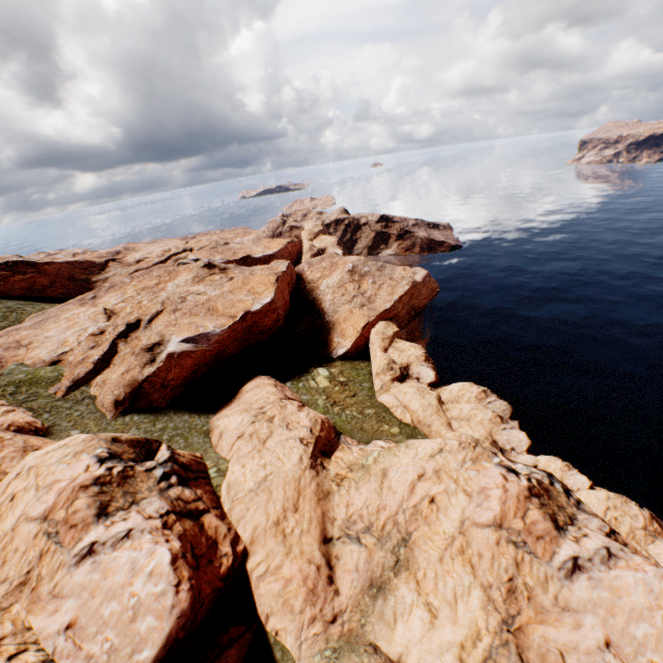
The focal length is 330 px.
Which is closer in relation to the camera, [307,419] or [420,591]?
[420,591]

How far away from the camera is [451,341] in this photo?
5009cm

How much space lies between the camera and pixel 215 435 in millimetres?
30812

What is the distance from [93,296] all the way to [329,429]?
50.7 m

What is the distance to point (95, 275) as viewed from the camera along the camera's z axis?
7019cm

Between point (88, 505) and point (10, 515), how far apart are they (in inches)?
210

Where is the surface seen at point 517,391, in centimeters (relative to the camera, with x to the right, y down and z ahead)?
(2214, 709, 3947)

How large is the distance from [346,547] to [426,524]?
5.13 meters

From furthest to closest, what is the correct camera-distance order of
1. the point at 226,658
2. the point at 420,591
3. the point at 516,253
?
the point at 516,253
the point at 420,591
the point at 226,658

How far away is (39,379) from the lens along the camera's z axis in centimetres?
3572

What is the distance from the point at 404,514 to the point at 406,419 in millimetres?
14712

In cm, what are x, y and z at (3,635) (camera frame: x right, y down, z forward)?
(-1499, 1390, 1516)

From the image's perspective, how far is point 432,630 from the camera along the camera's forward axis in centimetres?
1659

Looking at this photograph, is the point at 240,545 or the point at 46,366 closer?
the point at 240,545

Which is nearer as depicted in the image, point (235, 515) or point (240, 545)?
point (240, 545)

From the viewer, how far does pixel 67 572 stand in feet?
55.6

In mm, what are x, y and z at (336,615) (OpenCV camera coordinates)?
(253, 15454, 18016)

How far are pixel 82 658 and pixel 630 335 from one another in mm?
62420

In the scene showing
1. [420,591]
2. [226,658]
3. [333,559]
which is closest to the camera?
[226,658]

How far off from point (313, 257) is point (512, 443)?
5647 cm

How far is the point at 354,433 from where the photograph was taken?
3234cm

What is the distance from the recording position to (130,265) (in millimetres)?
77000

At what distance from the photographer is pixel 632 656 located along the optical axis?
604 inches
